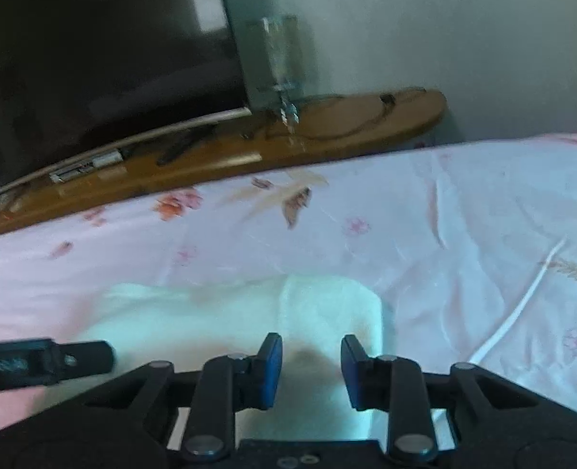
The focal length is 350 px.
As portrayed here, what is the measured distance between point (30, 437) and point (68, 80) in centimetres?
101.2

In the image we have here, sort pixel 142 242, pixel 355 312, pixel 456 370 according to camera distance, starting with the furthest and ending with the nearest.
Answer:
pixel 142 242, pixel 355 312, pixel 456 370

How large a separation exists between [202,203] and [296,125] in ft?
1.682

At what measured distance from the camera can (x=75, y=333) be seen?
0.254 metres

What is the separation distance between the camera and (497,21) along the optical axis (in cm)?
80.3

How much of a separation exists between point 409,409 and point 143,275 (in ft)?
0.956

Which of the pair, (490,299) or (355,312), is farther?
(490,299)

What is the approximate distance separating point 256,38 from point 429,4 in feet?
1.659

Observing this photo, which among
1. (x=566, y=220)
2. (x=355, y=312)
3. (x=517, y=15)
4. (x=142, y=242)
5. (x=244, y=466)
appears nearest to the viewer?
(x=244, y=466)

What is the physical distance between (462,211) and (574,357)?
16.8 centimetres

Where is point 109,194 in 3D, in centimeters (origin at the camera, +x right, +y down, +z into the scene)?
(-43.7, -10.1, 79.2)

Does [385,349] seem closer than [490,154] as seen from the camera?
Yes

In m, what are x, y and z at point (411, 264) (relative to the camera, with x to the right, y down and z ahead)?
(0.090, 0.022, 0.249)

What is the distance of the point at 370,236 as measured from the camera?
287 millimetres

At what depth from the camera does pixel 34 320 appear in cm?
27.8

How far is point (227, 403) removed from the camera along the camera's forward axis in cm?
7.1

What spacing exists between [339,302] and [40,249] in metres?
0.434

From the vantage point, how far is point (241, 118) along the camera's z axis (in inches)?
37.37

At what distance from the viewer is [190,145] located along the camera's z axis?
86.2cm

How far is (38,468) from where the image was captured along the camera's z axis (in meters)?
0.039

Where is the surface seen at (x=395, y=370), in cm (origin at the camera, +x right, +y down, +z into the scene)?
(2.8, 3.6, 8.6)

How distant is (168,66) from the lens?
0.757 m

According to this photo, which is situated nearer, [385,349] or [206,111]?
[385,349]
